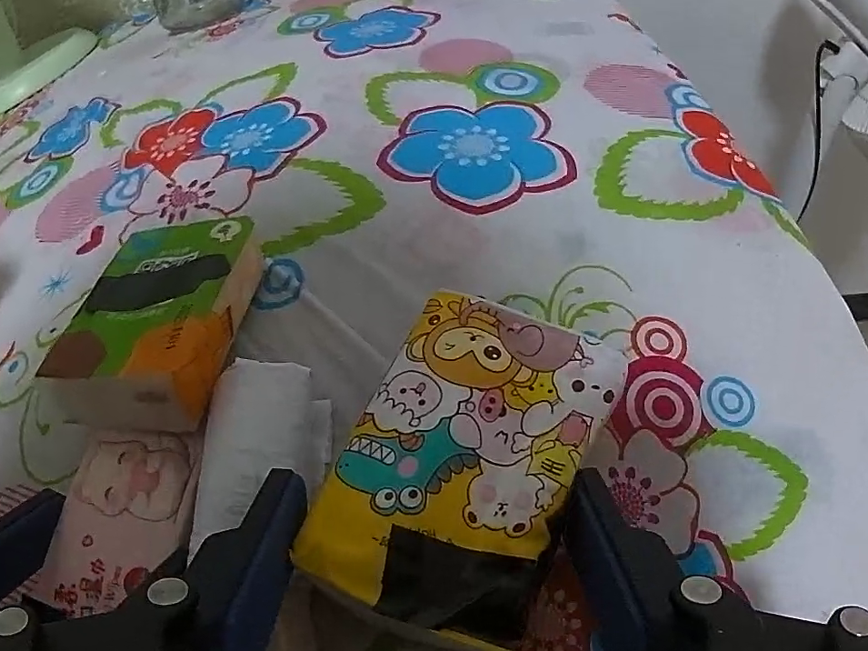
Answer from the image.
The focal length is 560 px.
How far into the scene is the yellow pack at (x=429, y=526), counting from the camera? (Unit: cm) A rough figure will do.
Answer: That's 10 centimetres.
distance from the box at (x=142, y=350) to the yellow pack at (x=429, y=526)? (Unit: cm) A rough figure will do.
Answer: It comes to 9 centimetres.
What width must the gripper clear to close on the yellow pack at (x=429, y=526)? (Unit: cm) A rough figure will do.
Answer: Around 5 centimetres, I'd say.
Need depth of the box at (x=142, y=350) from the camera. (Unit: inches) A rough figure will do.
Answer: Its depth is about 5 inches.
